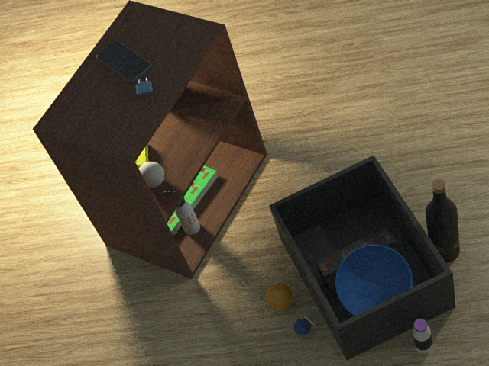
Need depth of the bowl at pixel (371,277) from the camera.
2.45m
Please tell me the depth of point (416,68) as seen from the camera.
2.88m
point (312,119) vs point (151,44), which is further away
point (312,119)
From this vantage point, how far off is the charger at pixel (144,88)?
2.31m
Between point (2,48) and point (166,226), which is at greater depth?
point (2,48)
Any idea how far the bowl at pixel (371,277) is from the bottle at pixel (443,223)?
0.24m
